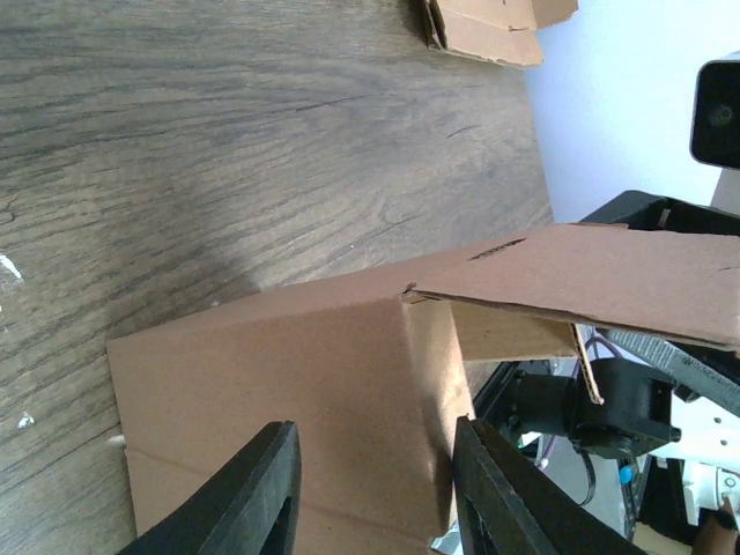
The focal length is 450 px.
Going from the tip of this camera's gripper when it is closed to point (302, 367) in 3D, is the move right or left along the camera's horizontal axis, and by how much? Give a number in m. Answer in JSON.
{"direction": "left", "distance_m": 0.020}

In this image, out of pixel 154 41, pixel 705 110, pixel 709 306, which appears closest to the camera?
pixel 709 306

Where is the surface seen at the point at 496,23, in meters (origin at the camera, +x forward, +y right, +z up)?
(0.527, 0.143, 0.302)

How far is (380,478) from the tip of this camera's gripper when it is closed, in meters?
0.015

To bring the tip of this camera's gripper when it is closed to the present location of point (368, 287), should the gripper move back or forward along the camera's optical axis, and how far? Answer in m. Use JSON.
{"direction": "forward", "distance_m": 0.026}

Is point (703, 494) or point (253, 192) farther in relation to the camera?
point (703, 494)

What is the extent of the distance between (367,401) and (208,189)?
0.191 metres

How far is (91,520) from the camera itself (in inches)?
7.88

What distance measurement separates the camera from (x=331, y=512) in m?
0.118

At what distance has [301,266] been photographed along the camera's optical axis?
0.300 metres

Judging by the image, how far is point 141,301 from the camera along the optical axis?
222 mm

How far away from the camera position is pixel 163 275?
0.232 m

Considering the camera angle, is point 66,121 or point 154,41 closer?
point 66,121

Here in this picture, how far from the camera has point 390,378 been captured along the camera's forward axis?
0.330 ft

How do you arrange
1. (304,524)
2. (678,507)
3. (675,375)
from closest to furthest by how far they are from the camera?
(304,524)
(675,375)
(678,507)

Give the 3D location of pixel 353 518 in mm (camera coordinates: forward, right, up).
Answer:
(113, -5, -59)

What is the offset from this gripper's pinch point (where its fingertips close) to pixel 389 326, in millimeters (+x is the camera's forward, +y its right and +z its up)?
(5, 3, 25)

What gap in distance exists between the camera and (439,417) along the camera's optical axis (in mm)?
102

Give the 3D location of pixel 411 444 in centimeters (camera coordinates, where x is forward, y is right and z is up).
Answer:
(9.9, 0.8, -3.6)

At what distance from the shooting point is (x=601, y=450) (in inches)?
16.24

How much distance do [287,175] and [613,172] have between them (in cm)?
52.6

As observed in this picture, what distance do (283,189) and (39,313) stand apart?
151 mm

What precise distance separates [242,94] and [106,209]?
0.362ft

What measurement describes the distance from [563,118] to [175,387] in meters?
0.644

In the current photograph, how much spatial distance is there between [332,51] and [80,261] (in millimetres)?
232

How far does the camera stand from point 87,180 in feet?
0.681
